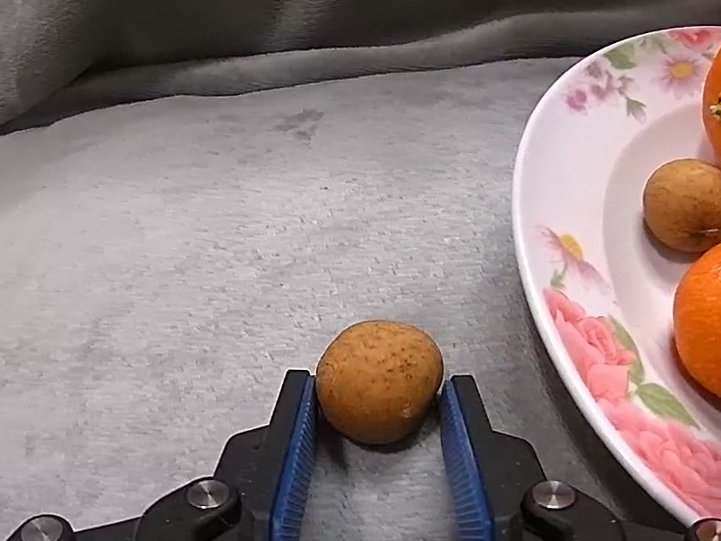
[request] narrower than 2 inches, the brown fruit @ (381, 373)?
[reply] yes
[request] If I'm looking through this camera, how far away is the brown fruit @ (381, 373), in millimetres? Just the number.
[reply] 113
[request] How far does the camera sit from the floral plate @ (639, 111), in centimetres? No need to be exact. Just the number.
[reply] 15
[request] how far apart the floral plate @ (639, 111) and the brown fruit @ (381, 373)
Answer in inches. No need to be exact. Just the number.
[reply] 4
